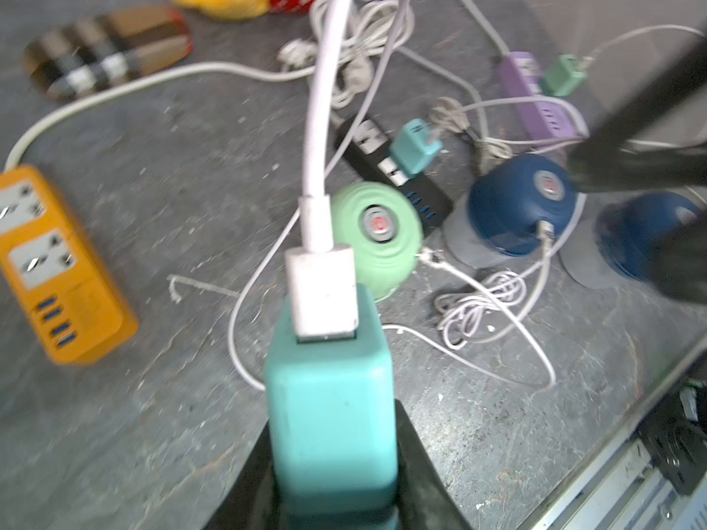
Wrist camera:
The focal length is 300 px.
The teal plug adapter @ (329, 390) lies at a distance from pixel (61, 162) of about 36 centimeters.
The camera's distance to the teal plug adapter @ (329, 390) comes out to 6 centimeters.
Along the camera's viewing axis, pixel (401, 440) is 8 centimeters out.
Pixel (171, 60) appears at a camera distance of 32 centimeters.
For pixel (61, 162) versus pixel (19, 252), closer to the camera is pixel (19, 252).
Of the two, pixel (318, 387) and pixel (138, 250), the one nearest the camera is pixel (318, 387).
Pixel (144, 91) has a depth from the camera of 31 centimeters.
